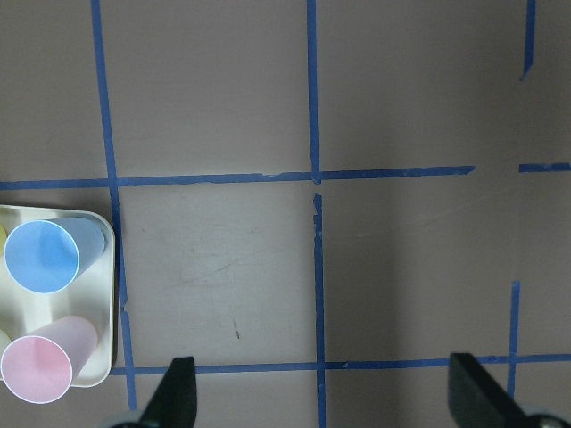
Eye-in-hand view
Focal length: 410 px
**Question:** Where along the depth axis is the spot at pixel (331, 107), counting from the camera in mm?
**Answer:** ~475 mm.

**Question:** Guess how far the spot at pixel (205, 334) is from the lens. (Unit: mm)
**Answer:** ~517 mm.

**Question:** Check: the spot at pixel (19, 18) nearer than 740 mm to camera?
**Answer:** Yes.

